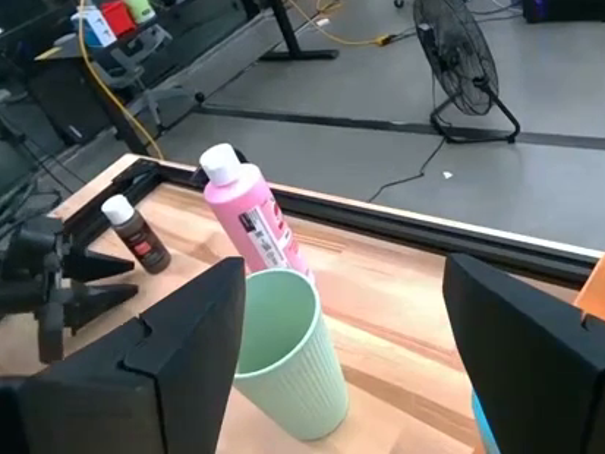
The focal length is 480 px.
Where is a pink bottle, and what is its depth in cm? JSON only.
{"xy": [243, 211], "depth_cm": 37.5}
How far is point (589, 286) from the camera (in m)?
0.287
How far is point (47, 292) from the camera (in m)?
0.464
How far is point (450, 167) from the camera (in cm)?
190.0
